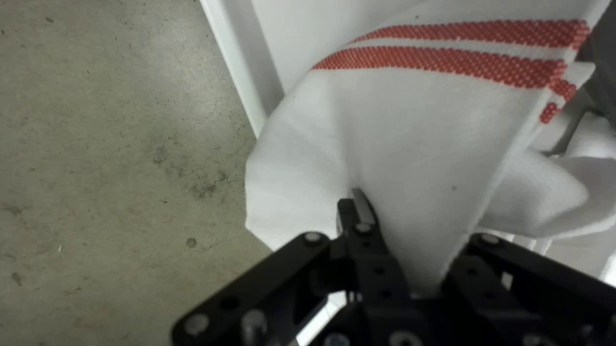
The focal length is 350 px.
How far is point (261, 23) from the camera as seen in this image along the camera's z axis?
8.85 inches

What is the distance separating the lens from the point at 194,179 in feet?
3.543

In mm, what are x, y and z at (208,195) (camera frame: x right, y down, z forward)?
(-312, 69, 1103)

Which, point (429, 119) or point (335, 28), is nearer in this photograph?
point (429, 119)

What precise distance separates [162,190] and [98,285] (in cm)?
46.2

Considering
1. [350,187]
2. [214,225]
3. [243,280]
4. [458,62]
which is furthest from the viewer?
[214,225]

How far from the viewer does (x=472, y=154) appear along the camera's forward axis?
11.7cm

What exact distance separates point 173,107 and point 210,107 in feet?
0.341

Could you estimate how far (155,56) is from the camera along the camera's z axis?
3.061ft

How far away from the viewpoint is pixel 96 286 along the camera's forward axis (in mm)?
1231

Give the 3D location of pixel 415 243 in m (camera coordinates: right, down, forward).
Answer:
(0.037, 0.024, 0.123)

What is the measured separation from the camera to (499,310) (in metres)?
0.083

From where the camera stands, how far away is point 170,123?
39.61 inches

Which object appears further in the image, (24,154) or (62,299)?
(62,299)

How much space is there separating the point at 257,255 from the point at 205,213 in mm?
230

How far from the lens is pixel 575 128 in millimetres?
254

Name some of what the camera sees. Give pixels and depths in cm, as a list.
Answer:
- towel (423,129): 13.2 cm

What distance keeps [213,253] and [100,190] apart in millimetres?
402
